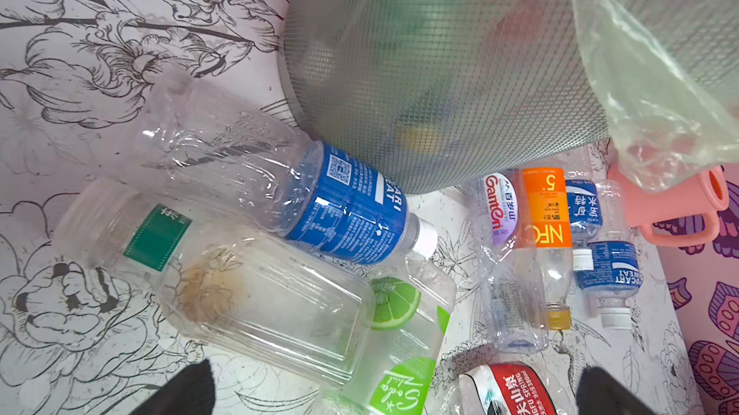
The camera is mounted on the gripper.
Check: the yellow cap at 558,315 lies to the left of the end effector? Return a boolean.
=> False
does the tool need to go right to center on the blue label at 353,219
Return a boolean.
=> False
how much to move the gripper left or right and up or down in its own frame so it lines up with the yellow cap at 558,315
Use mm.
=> To line the gripper up with the yellow cap at 558,315 in its own frame, it should move 156 mm to the right and 189 mm down.
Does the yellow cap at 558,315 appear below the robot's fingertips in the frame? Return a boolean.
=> False.
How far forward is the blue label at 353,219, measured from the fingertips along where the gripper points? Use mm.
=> Looking down the gripper's axis, the fingertips are behind the blue label at 353,219 by 139 mm.
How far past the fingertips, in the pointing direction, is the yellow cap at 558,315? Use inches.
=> Projected onto the approach axis, the distance from the fingertips to the yellow cap at 558,315 comes to 8.1 in.
